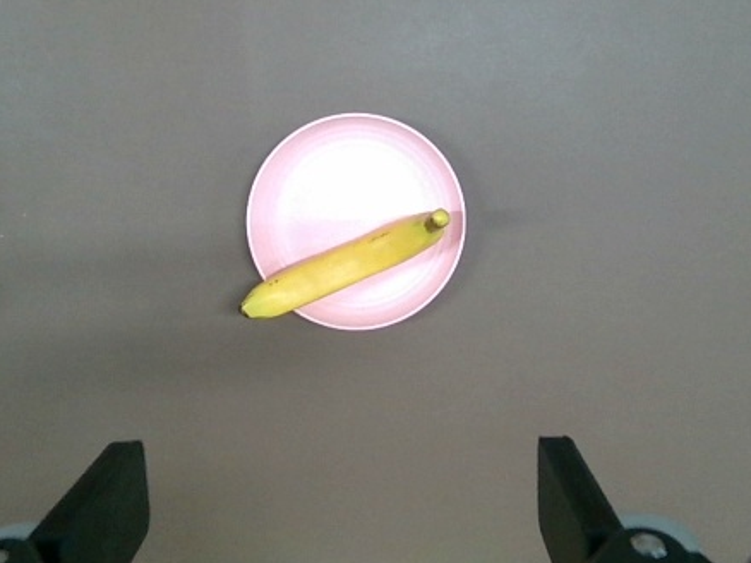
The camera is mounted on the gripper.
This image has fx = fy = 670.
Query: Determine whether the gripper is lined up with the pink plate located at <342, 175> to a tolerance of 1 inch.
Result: no
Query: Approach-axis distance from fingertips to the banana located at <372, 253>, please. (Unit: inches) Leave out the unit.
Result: 16.1
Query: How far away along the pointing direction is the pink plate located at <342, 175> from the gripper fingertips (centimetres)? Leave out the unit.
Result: 44.6
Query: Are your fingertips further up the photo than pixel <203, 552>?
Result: yes
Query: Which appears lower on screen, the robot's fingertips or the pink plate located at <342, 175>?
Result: the robot's fingertips
